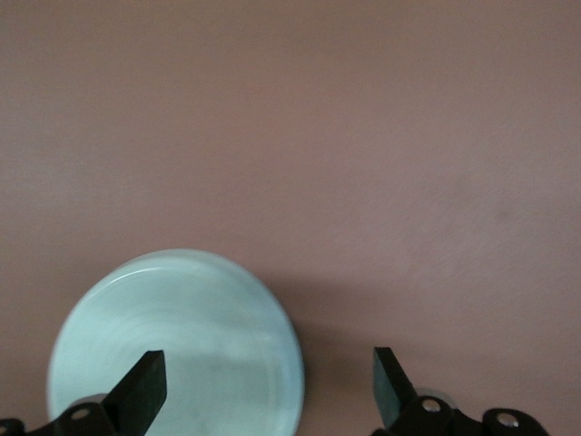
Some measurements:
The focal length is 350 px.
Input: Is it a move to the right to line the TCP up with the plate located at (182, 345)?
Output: No
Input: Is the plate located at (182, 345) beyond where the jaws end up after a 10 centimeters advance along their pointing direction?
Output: No
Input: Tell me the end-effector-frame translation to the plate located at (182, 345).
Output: 6.2 centimeters to the left, 2.4 centimeters down and 6.2 centimeters forward
